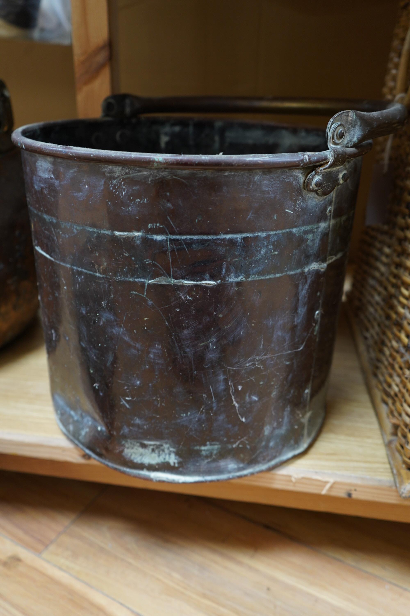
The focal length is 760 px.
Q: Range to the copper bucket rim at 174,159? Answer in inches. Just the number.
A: 22.4
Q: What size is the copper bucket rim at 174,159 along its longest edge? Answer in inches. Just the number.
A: 10.6
